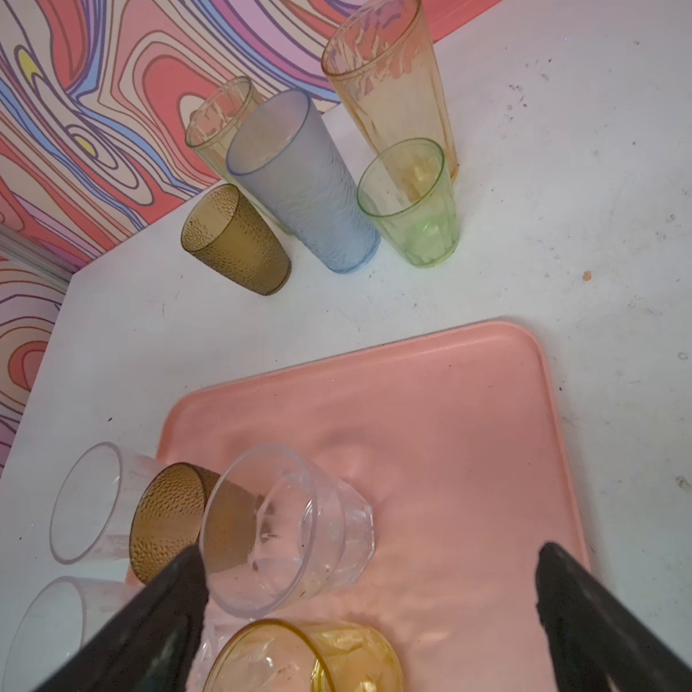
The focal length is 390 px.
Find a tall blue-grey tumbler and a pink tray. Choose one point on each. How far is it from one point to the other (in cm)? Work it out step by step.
Tall blue-grey tumbler: at (284, 160), depth: about 27.8 cm
Pink tray: at (430, 416), depth: about 28.9 cm
Offset across the image: about 20.4 cm
Depth offset = 28.9 - 27.8 = 1.1 cm
Straight-line distance = sqrt(offset across the image^2 + depth offset^2) = sqrt(20.4^2 + 1.1^2) = 20.4 cm
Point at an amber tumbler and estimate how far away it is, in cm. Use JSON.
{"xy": [230, 239], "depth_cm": 36.2}
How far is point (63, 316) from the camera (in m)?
0.693
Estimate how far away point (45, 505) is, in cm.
48.6
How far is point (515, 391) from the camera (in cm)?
26.8
